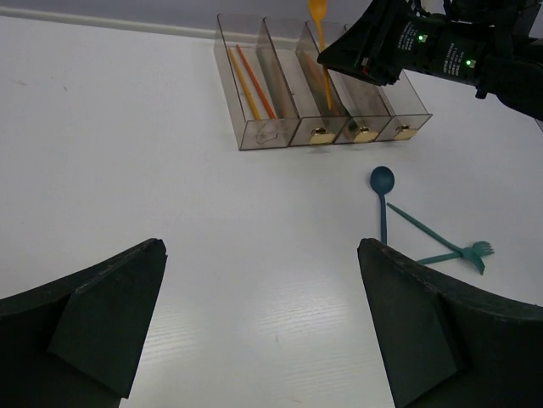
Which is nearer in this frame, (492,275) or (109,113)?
(109,113)

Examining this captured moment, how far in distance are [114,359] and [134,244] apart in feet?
0.964

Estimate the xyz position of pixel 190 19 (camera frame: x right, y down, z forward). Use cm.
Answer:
(-14.2, -32.2, 56.1)

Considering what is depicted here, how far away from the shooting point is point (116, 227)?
380mm

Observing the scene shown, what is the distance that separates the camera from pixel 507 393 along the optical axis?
0.199ft

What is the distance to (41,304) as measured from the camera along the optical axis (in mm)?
76

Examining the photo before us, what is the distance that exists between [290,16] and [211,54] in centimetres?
16.3

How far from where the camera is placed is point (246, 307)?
378 mm

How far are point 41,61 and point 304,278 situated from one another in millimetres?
465

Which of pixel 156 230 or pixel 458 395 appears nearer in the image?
pixel 458 395

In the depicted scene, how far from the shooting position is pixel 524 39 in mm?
308

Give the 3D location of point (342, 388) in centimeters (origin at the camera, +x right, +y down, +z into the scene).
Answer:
(7.6, 19.8, 36.4)

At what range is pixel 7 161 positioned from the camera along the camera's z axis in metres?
0.382

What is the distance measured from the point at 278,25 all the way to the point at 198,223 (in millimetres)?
373

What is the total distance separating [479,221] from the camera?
1.756ft

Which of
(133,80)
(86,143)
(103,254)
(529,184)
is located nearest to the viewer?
(103,254)

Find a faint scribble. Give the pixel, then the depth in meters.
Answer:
(270,132), 0.453 meters

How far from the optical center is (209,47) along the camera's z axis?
0.558 metres
